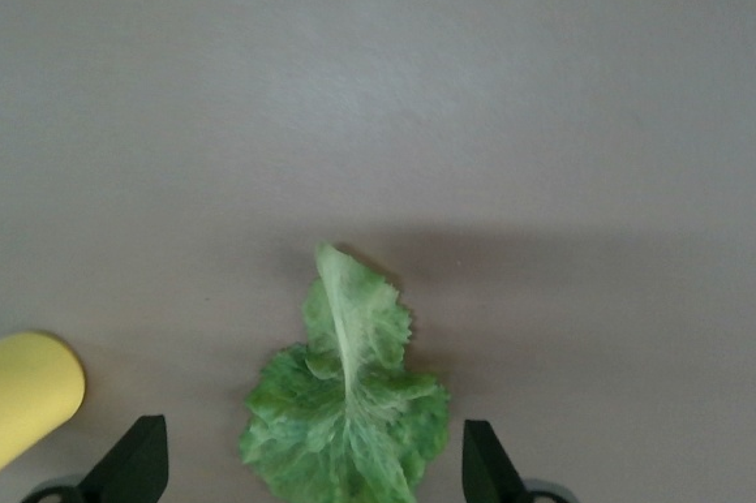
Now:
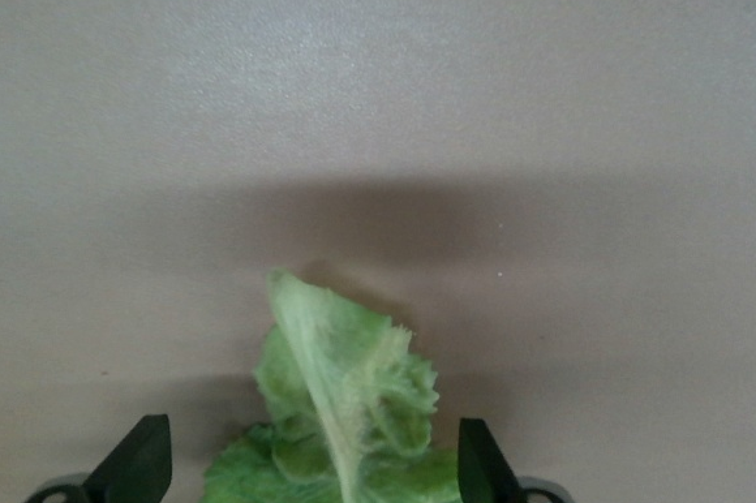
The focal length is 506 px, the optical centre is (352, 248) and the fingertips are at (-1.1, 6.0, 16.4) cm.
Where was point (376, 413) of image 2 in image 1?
[371, 337]
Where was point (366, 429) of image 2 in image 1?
[364, 346]
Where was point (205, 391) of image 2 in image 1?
[268, 317]
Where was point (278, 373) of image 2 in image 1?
[315, 308]
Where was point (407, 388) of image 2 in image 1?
[391, 325]
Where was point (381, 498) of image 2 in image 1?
[368, 391]
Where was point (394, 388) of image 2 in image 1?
[383, 323]
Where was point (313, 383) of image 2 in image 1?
[336, 314]
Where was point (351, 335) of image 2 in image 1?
[360, 284]
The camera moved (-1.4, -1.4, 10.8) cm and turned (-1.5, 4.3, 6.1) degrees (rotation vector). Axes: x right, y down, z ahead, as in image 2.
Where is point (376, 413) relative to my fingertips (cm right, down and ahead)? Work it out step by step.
Same point in image 1: (371, 337)
Lens distortion: small
With the camera's turn undone = (371, 337) rotated by (1.5, -4.3, -6.1) degrees = (342, 323)
Shift in y = 323 - 413 = -90 px
Pixels from centre = 323 - 248 = 75 px
Depth = (focal length · move down - pixels from centre · move ahead) / shift = (506 · (-1.4) - 75 · 10.8) / (-90) = (-708.4 - 810) / (-90) = -1518.4 / (-90) = 16.9 cm
Right of the camera = (x - centre x) · depth / focal length = (376 - 352) · 16.9 / 506 = 0.8 cm
Down from the camera = (y - centre y) · depth / focal length = (413 - 248) · 16.9 / 506 = 5.5 cm
From the fingertips = (right, down, depth) - fingertips = (0.8, 5.5, 16.9) - (-1.1, 6.0, 16.4) = (1.9, -0.5, 0.5) cm
Would the fingertips close on that exact spot? maybe
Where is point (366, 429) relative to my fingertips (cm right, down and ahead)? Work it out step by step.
Same point in image 1: (364, 346)
Lens distortion: small
With the camera's turn undone = (364, 346) rotated by (1.5, -4.3, -6.1) degrees = (336, 333)
Shift in y = 333 - 429 = -96 px
Pixels from centre = 333 - 248 = 85 px
Depth = (focal length · move down - pixels from centre · move ahead) / shift = (506 · (-1.4) - 85 · 10.8) / (-96) = (-708.4 - 918) / (-96) = -1626.4 / (-96) = 16.9 cm
Right of the camera = (x - centre x) · depth / focal length = (366 - 352) · 16.9 / 506 = 0.5 cm
Down from the camera = (y - centre y) · depth / focal length = (429 - 248) · 16.9 / 506 = 6.0 cm
From the fingertips = (right, down, depth) - fingertips = (0.5, 6.0, 16.9) - (-1.1, 6.0, 16.4) = (1.6, 0.0, 0.5) cm
Would the fingertips close on that exact spot? maybe
